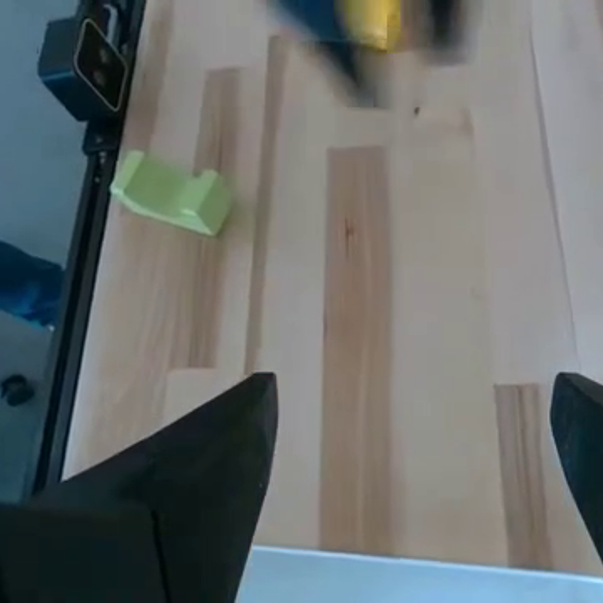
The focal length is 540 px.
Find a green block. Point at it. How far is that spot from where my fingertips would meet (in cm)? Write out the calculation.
Where the fingertips would meet: pixel (421, 398), depth ≈ 10.9 cm
Green block: pixel (173, 188), depth ≈ 32.8 cm
Forward = object depth − fingertip depth = 32.8 − 10.9 = 21.9 cm
Right of the fingertips ≈ -12.9 cm
Down from the fingertips ≈ -9.0 cm
Total distance = √(forward² + right² + down²) = √(21.9² + (-12.9)² + (-9.0)²) = 27.0 cm
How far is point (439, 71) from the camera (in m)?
0.35
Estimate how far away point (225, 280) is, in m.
0.32
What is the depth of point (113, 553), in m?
0.05
